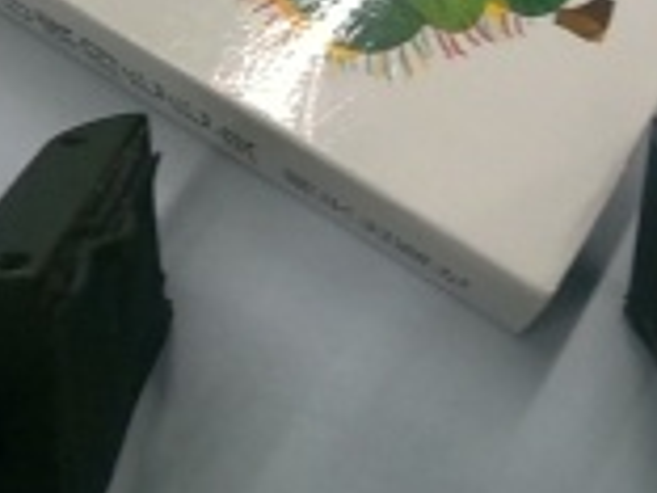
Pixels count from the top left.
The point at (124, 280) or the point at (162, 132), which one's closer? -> the point at (124, 280)
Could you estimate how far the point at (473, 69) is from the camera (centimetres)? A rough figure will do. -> 10 centimeters
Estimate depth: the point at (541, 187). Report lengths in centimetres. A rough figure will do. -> 9 centimeters
